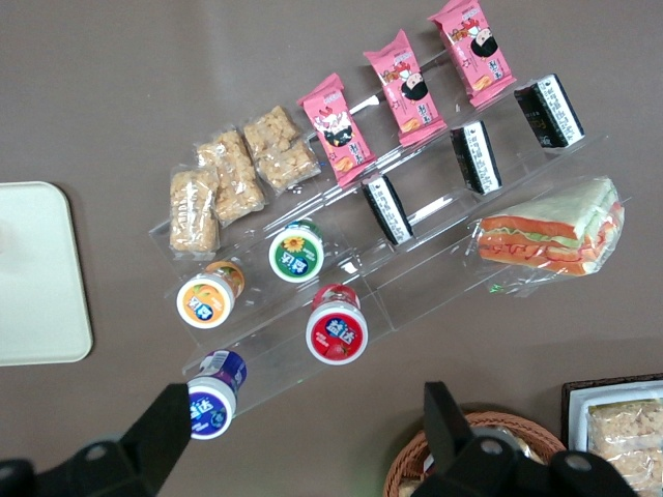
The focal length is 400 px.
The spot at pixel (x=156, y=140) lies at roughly 0.543 metres from the camera.
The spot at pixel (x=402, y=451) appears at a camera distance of 0.596 metres.
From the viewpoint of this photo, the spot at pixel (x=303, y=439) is 0.630 metres away.
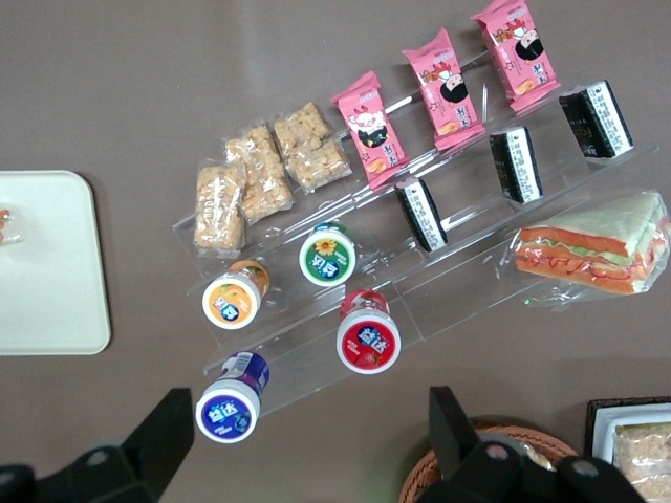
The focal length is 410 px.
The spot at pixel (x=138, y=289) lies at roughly 0.582 metres from the camera.
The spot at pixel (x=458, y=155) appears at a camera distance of 0.535 metres.
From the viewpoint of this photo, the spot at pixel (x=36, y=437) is 0.631 metres away.
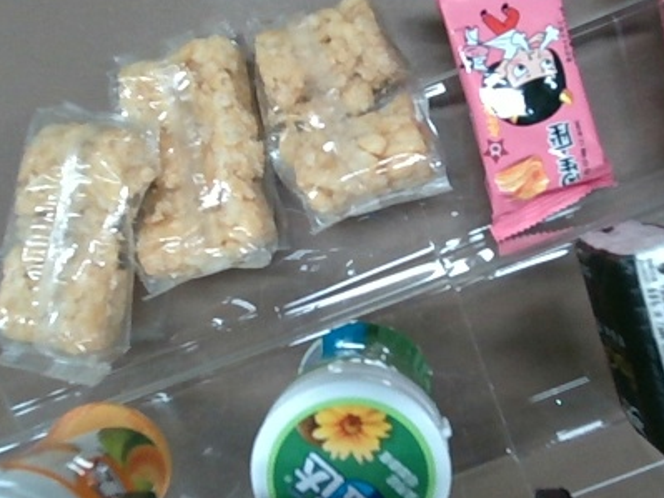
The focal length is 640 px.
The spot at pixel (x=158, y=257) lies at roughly 0.297 metres from the camera.
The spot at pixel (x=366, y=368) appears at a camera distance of 0.182 metres.
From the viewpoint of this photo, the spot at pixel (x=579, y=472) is 0.335 metres away.
